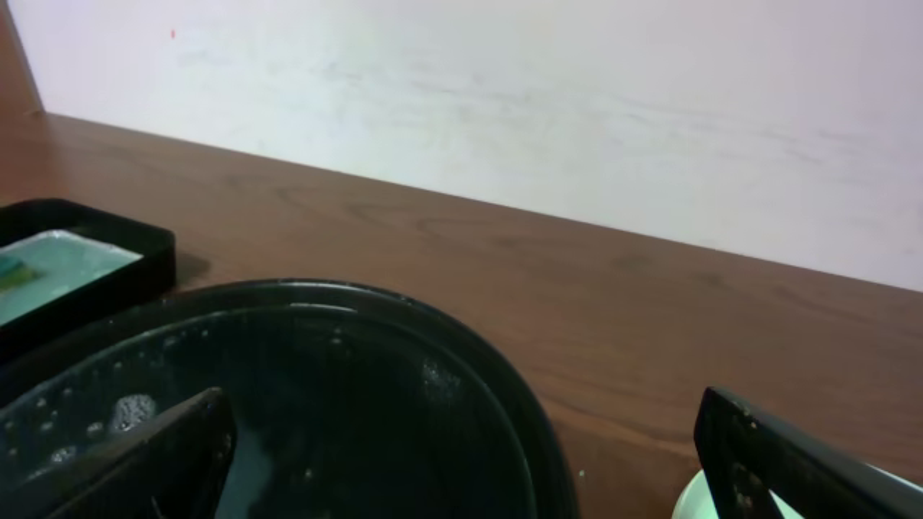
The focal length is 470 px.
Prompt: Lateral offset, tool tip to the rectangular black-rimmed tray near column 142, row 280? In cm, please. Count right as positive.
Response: -26

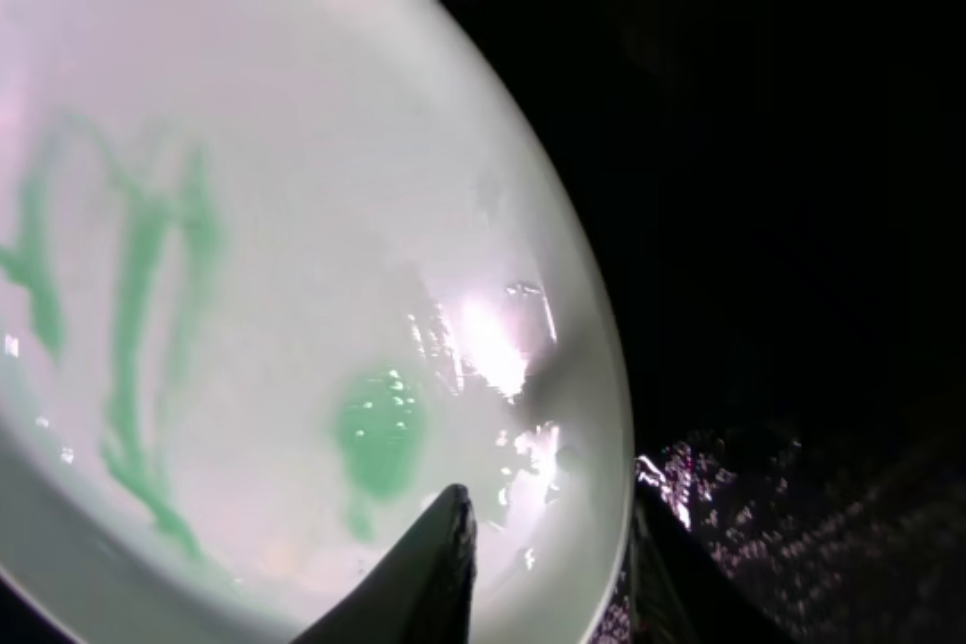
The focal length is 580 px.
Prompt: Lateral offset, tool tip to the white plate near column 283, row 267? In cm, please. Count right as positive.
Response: -5

